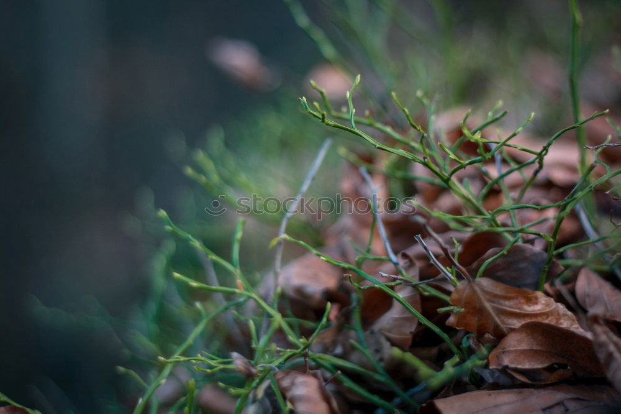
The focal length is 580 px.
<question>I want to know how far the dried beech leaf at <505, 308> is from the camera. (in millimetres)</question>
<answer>264 millimetres</answer>
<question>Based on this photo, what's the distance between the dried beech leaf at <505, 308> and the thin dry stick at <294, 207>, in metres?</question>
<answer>0.125 metres</answer>
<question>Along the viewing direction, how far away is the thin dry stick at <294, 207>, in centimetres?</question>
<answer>32.6 centimetres</answer>
